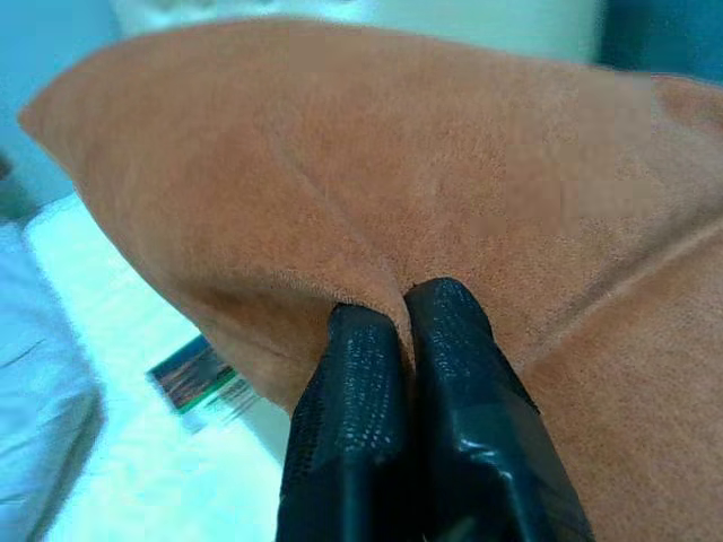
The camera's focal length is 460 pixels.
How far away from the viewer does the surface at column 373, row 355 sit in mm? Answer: About 69 mm.
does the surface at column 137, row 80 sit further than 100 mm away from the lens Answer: Yes.
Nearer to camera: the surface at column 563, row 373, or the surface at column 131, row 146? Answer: The surface at column 563, row 373.
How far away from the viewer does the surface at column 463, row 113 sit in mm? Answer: About 131 mm.
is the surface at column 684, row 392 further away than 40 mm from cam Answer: Yes.
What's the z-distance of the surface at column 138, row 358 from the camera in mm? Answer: About 586 mm.
